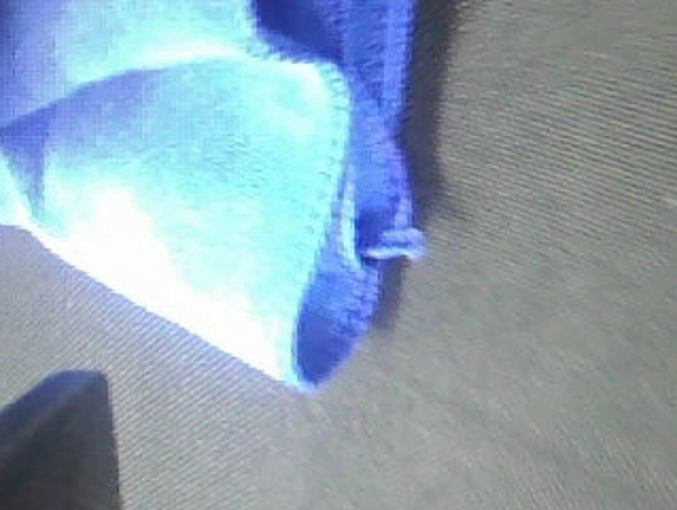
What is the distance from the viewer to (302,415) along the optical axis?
0.284 m

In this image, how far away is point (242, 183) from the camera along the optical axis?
24.7cm

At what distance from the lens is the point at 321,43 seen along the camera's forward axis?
22.3cm

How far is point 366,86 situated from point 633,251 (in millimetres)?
68

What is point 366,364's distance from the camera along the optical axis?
266mm

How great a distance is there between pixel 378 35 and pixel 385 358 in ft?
0.262

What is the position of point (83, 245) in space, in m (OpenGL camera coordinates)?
(-0.063, 0.003, -0.275)

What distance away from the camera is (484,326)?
0.242 meters

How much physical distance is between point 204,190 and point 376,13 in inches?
2.34

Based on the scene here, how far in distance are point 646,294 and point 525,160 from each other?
0.038 meters

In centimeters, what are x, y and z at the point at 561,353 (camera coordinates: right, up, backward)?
(4.9, -2.2, -23.3)

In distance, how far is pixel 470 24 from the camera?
0.220 metres

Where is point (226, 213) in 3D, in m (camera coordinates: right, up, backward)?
(-0.026, 0.010, -0.251)

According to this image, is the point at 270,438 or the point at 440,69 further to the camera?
the point at 270,438

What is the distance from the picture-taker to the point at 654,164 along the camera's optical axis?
207mm

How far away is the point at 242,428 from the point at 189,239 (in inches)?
2.60

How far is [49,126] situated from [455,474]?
0.131 metres

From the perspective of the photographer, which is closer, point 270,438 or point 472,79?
point 472,79

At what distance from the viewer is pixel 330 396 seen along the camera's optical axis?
0.907ft

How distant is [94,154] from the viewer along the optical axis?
0.266m
